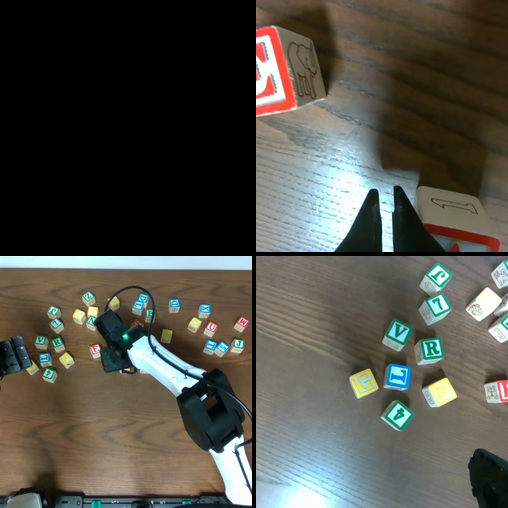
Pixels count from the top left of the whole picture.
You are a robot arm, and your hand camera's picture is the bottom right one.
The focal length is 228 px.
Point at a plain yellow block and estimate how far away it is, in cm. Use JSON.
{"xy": [440, 392], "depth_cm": 30.5}
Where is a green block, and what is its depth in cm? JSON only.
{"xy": [435, 278], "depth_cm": 32.8}
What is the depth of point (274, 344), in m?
0.335
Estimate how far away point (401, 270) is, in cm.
36.1
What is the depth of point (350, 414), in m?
0.326
